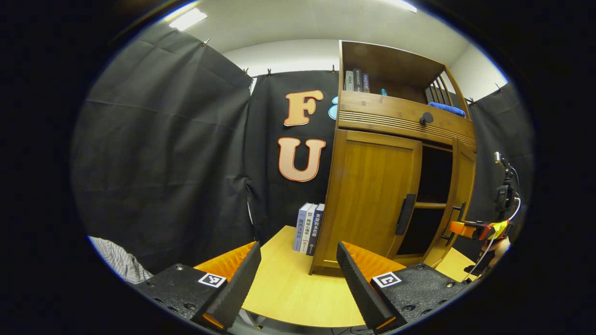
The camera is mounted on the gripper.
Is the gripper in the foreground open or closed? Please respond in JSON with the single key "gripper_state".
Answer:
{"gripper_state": "open"}
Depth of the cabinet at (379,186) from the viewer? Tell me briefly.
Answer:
Close to 39.4 centimeters.
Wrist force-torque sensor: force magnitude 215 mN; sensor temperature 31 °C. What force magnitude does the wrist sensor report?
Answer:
The wrist sensor reports a force magnitude of 215 mN.
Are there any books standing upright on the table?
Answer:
Yes, there are books standing upright on the table.
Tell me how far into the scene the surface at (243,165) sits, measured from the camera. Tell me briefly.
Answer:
About 105.7 centimeters.
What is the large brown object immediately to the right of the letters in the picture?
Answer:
It is a wooden cabinet.
